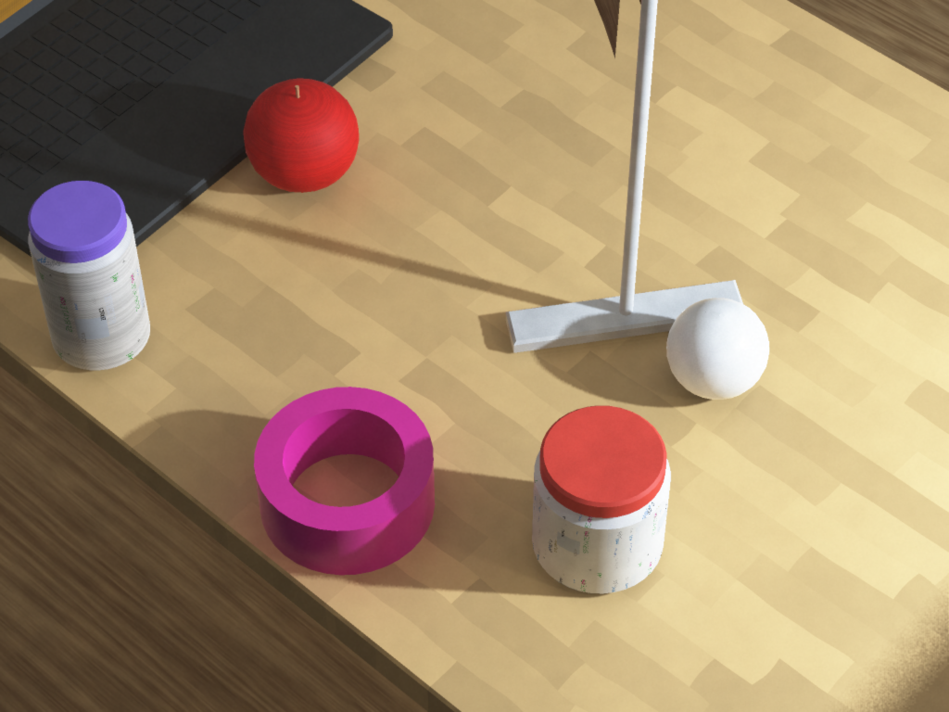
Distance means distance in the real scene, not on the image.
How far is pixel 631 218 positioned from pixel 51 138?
1.478 feet

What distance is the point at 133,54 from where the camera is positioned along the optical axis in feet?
5.467

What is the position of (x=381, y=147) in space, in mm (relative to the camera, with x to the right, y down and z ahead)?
(-68, -151, 1621)

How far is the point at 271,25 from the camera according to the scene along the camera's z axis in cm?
168.6

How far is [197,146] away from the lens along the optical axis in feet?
5.266

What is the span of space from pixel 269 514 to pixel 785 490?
0.330 meters

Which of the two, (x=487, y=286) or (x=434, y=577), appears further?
(x=487, y=286)

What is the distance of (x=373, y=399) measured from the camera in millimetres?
1413

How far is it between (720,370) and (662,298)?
0.103m

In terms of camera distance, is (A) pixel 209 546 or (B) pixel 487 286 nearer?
(B) pixel 487 286

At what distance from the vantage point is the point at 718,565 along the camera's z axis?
1389 mm

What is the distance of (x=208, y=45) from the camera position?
167.1 centimetres

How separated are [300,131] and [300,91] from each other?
1.29 inches

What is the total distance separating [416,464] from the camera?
1.380 m

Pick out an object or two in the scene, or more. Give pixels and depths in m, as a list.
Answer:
- jar [88,274]: 1.409 m
- ball [717,349]: 1.423 m

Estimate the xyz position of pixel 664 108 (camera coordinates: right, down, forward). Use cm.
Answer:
(14.1, -18.3, 164.6)

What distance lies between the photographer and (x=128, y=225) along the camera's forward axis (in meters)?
1.430

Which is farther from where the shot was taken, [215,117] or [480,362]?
[215,117]
